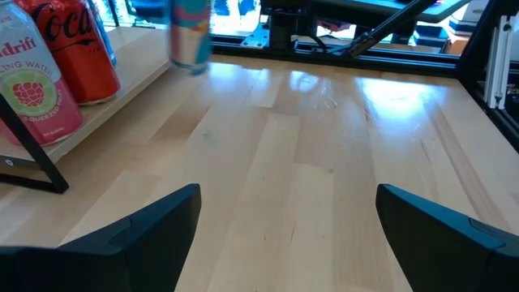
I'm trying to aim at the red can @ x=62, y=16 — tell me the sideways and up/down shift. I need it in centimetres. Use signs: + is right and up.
[-19.8, 8.9]
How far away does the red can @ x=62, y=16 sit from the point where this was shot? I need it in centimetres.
24.3
